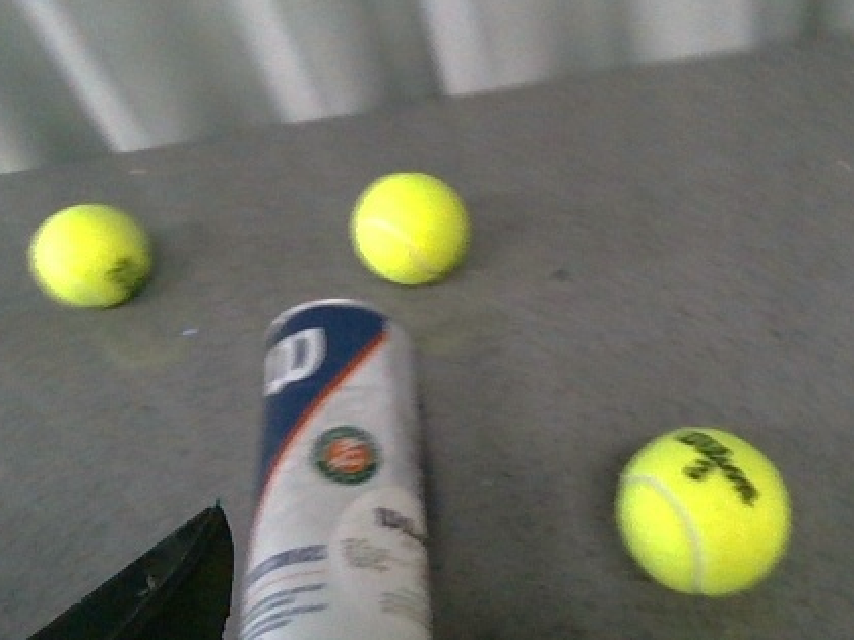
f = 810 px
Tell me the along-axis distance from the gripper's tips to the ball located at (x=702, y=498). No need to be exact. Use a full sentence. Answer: In the pointing direction, the distance still to close between the jaws and the ball located at (x=702, y=498) is 16 cm.
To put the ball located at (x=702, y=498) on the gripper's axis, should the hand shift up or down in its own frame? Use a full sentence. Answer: For pointing at the ball located at (x=702, y=498), the required vertical shift in the gripper frame is down.
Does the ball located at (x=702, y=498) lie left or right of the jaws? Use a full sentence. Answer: The lateral correction needed for the ball located at (x=702, y=498) is to the right.
